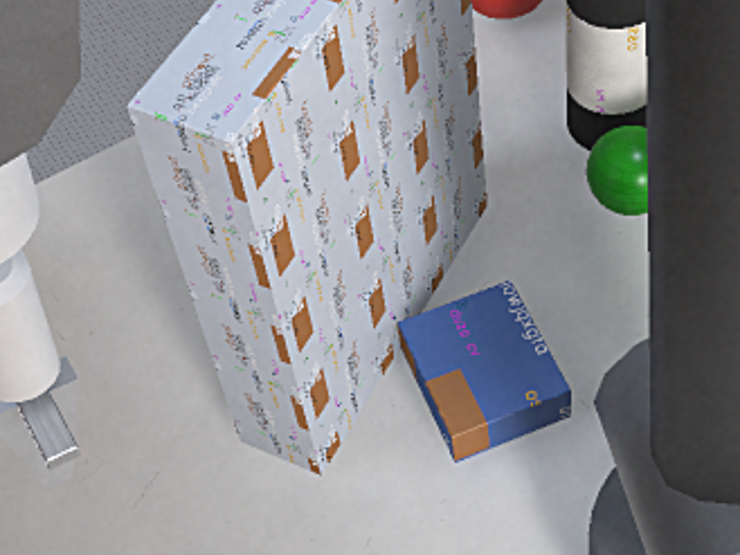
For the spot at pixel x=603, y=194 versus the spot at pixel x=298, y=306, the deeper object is the spot at pixel x=603, y=194.
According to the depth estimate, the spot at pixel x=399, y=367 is 89.7 cm from the camera.
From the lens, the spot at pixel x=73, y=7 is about 34.6 cm away.
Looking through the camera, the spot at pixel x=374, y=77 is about 74.0 cm away.
